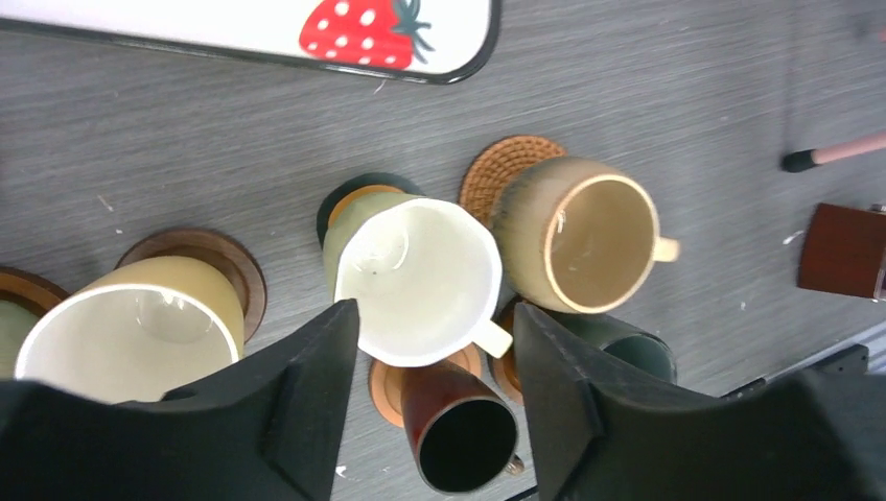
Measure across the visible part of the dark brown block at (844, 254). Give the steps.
True size ≈ 8.5 cm
Edges: (839, 292), (852, 209)
Apparent size = √((852 - 839)² + (292 - 209)²) = 84 px
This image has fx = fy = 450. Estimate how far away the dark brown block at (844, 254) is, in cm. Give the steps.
Distance = focal length · true size / apparent size = 450 · 8.5 / 84 = 45.5 cm
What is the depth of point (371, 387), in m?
0.337
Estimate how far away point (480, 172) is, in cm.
33.2
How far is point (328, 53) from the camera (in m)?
0.281
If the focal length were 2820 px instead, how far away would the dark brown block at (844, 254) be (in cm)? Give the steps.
Distance = focal length · true size / apparent size = 2820 · 8.5 / 84 = 285.4 cm
